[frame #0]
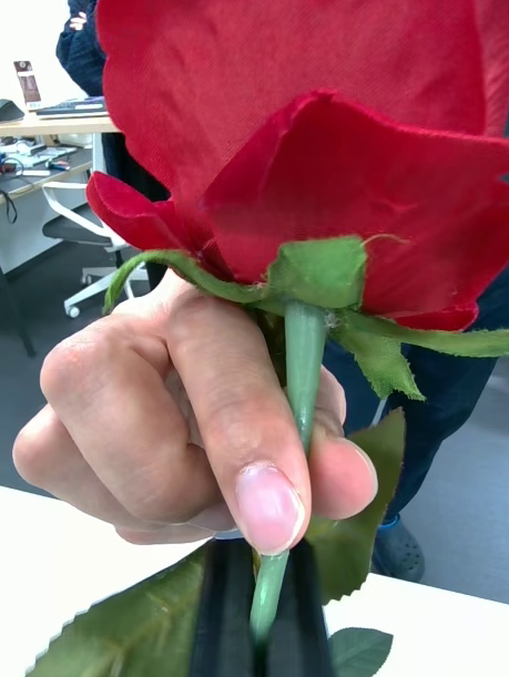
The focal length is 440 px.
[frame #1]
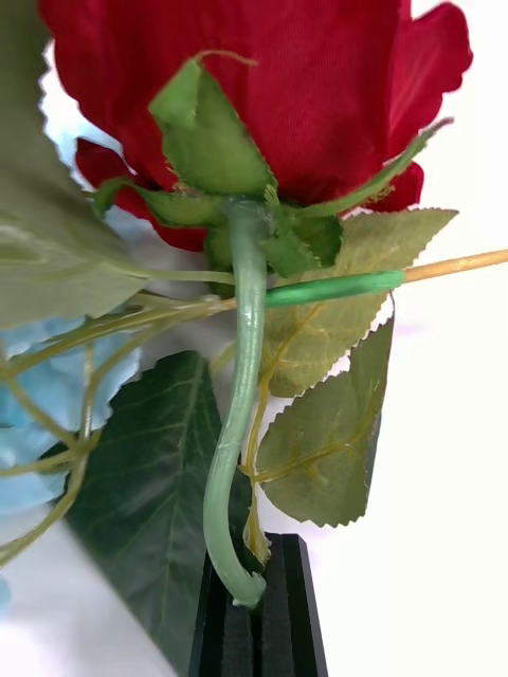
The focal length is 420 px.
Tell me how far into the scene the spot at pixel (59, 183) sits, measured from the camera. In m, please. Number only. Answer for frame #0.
1.90
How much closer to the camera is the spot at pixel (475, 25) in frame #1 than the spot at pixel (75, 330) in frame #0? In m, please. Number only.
2.02
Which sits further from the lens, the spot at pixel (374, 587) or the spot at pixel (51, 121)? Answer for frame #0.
spot at pixel (51, 121)
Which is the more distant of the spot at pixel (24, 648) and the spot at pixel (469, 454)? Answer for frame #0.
spot at pixel (469, 454)
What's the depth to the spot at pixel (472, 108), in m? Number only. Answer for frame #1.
0.15
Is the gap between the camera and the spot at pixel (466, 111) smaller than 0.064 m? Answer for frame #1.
No.
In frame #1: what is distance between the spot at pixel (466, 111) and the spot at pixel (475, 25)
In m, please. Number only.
0.03
